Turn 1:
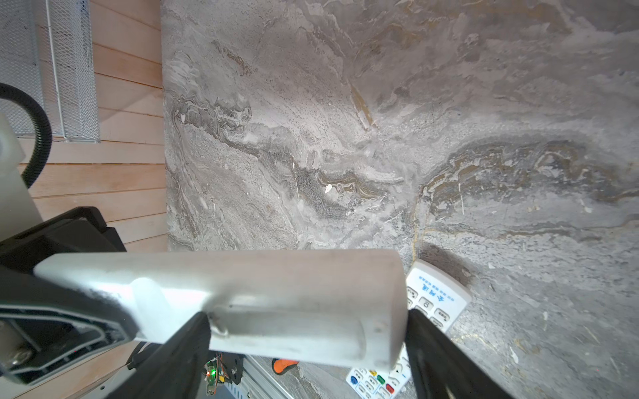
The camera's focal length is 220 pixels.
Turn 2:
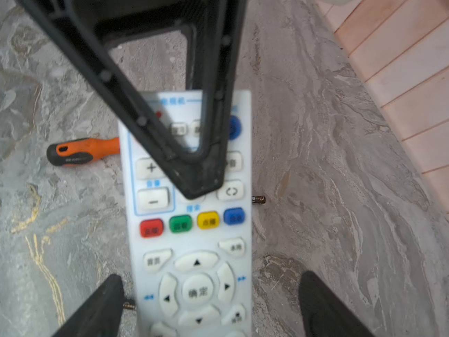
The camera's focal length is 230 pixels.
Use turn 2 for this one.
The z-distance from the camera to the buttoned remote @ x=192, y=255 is 9 cm.
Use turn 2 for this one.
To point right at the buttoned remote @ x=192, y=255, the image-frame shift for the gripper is up.
